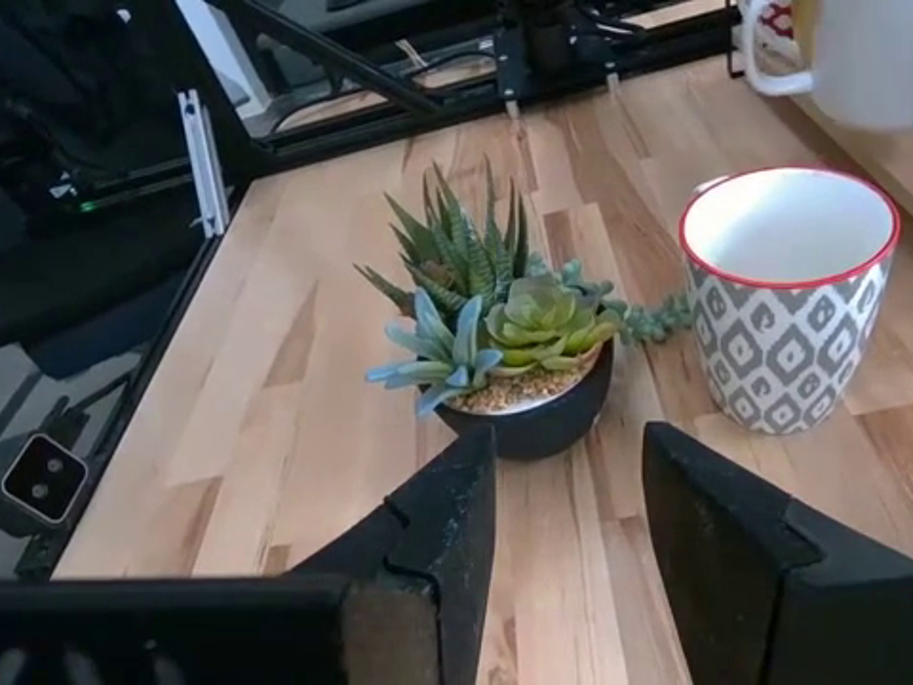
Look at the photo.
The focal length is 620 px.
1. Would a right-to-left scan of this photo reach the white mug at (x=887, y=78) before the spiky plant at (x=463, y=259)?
yes
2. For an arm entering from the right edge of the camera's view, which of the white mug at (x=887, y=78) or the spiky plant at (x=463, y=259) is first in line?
the white mug
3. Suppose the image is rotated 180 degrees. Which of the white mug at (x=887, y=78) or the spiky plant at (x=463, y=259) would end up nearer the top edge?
the spiky plant
